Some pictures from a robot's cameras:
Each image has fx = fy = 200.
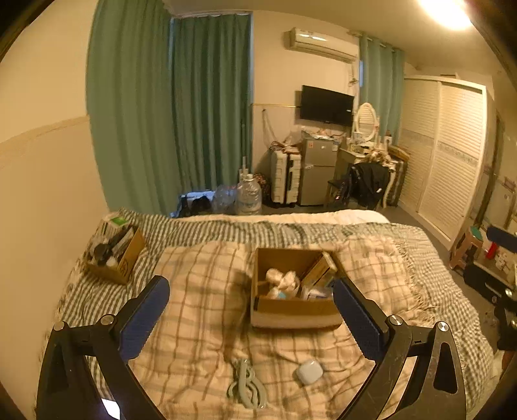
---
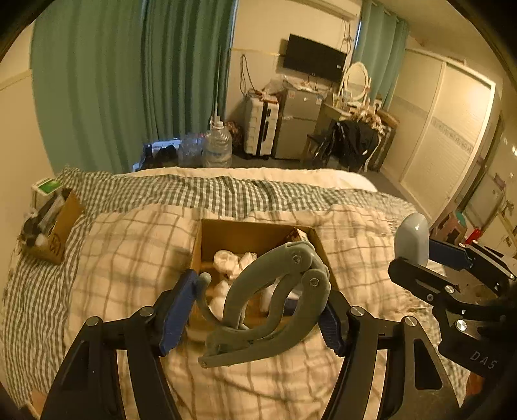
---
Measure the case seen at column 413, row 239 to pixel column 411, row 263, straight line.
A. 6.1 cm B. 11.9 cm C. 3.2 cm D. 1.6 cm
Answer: D. 1.6 cm
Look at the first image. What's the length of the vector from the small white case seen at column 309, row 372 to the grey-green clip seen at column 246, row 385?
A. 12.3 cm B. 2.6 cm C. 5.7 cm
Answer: A. 12.3 cm
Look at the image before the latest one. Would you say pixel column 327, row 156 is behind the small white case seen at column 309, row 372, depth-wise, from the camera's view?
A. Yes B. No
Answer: A. Yes
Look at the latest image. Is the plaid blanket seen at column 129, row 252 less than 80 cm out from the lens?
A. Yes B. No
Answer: A. Yes
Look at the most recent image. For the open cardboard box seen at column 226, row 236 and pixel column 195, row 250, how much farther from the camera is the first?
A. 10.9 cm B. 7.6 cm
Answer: B. 7.6 cm
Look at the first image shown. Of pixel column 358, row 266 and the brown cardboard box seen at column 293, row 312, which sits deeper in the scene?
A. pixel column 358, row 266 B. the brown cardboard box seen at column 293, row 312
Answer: A. pixel column 358, row 266
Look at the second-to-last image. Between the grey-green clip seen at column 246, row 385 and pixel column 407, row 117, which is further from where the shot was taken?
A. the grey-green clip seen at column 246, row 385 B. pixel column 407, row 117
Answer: B. pixel column 407, row 117
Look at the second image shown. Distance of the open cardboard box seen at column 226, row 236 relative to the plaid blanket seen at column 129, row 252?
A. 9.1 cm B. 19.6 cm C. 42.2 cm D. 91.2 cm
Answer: B. 19.6 cm
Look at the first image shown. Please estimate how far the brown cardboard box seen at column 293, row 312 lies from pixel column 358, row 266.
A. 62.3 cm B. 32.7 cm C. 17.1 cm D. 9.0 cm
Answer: B. 32.7 cm
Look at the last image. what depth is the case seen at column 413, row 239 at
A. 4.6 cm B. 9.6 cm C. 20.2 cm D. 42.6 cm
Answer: B. 9.6 cm
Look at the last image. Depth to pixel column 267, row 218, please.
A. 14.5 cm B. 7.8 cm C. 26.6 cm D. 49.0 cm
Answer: D. 49.0 cm
